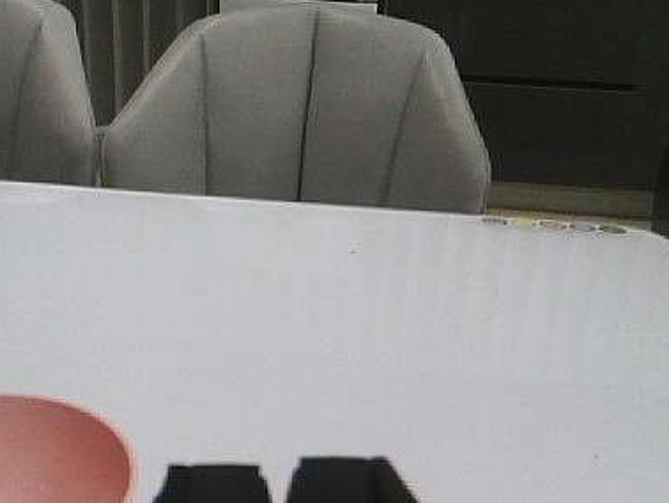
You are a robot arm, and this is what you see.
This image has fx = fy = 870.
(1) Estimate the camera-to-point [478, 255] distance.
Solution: around 814 mm
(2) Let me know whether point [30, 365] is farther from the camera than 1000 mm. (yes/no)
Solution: no
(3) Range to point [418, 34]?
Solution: around 1172 mm
